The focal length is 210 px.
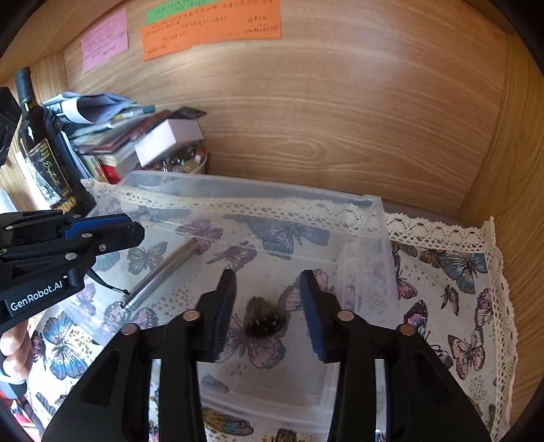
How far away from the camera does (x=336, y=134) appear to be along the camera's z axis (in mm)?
241

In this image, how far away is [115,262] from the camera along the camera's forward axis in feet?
0.64

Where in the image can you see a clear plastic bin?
[371, 204]

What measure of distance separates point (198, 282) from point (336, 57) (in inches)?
11.08

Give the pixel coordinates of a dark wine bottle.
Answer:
[44, 153]

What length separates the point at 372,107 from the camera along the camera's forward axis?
0.20 metres

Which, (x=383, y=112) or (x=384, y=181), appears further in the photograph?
(x=384, y=181)

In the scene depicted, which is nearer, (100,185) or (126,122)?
(126,122)

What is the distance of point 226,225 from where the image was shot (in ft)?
0.77

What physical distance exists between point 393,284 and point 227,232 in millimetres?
174

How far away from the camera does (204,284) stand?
0.18m

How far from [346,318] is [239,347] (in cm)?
10.6

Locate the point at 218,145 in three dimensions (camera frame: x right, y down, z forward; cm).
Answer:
(-7.1, -11.9, 29.0)

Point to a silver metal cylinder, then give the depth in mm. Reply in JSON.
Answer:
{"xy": [163, 272], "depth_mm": 185}

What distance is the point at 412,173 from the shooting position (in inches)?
9.42

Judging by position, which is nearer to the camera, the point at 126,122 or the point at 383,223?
the point at 383,223

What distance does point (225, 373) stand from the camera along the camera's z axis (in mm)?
128

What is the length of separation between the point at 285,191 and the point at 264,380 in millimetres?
151

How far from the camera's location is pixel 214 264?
0.657 ft

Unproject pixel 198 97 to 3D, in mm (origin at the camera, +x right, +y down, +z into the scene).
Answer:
(-96, -178, 243)
